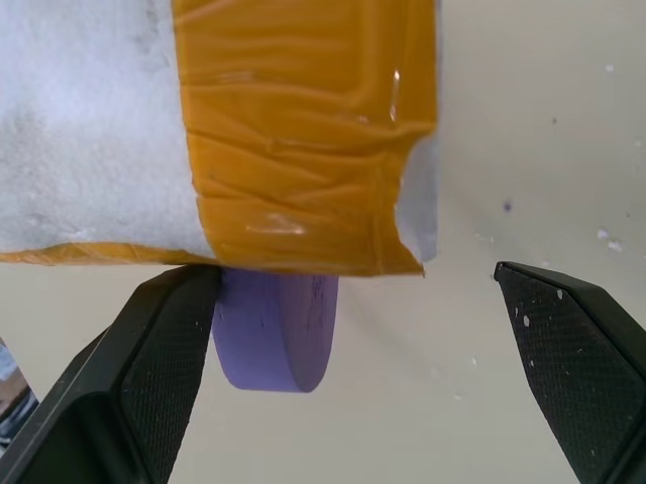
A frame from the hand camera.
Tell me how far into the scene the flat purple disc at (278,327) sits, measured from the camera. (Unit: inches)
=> 3.7 inches.
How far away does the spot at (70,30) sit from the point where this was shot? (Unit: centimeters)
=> 6.4 centimeters.
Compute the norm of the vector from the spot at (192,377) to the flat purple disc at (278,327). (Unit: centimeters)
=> 2.3 centimeters.
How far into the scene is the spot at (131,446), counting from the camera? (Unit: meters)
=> 0.061 meters.
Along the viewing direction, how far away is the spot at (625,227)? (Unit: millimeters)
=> 197 millimeters.
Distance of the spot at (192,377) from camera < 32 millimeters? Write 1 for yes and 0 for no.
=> 0
